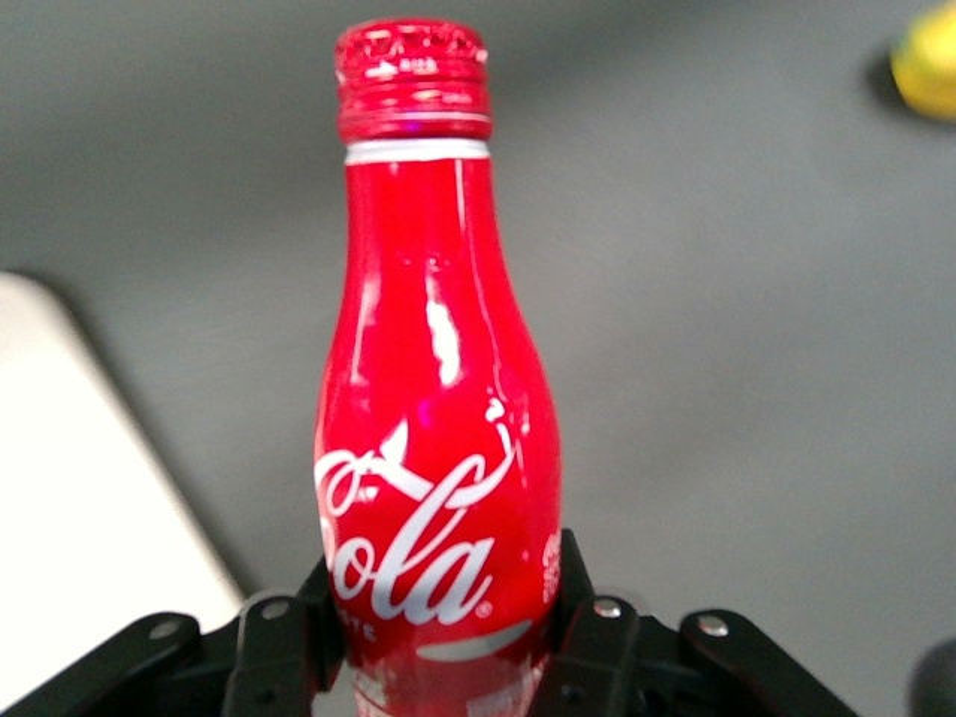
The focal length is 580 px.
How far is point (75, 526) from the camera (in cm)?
28.9
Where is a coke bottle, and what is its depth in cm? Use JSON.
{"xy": [439, 451], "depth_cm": 9.8}
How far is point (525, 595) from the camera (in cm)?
11.2
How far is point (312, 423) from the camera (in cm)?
30.8
